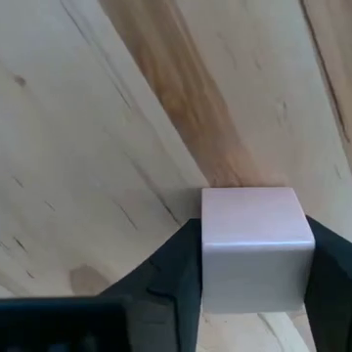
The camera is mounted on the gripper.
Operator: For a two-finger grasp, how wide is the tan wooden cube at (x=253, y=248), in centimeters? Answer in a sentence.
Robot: The tan wooden cube at (x=253, y=248) measures 2.9 cm across.
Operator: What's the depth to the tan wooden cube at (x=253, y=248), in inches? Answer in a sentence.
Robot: The tan wooden cube at (x=253, y=248) has a depth from the camera of 3.3 in.
